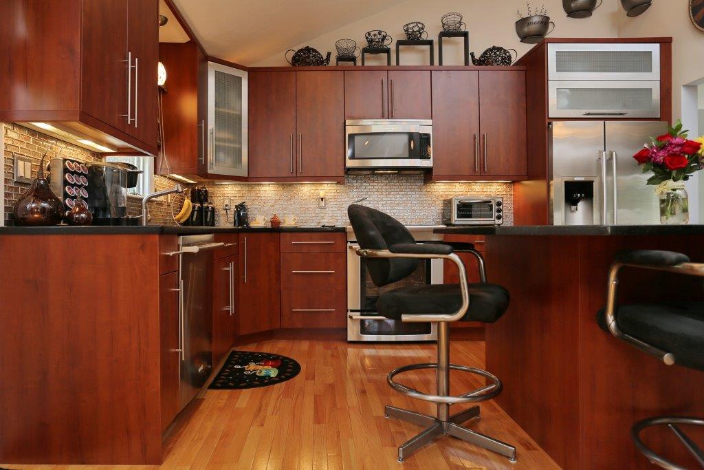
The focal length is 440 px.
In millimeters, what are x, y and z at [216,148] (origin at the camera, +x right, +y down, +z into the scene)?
(-1149, -731, 3730)

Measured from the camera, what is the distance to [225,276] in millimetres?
2980

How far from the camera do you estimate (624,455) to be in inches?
56.4

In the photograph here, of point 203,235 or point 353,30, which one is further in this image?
point 353,30

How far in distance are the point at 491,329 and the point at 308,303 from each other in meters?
1.71

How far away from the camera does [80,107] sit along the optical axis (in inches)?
66.4

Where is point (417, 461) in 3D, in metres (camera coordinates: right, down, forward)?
(0.24, 0.83, 1.61)

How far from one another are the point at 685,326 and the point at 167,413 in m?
1.70

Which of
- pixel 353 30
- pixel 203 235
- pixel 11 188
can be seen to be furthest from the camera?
pixel 353 30

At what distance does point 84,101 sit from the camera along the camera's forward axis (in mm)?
1719

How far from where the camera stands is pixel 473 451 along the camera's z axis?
66.3 inches

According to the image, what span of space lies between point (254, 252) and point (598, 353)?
265 centimetres

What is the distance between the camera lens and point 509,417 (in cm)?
200

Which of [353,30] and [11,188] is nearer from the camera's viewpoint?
[11,188]

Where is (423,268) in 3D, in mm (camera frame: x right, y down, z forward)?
(572, 268, 3490)

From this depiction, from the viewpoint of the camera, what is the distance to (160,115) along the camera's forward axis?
3451 mm

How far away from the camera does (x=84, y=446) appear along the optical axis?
1593mm

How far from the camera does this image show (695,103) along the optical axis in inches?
137

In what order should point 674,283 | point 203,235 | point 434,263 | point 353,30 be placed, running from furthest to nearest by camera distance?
1. point 353,30
2. point 434,263
3. point 203,235
4. point 674,283

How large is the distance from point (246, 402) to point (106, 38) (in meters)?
1.80

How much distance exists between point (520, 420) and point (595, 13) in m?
4.16

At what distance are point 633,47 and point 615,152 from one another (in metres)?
0.89

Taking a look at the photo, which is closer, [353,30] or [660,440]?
[660,440]
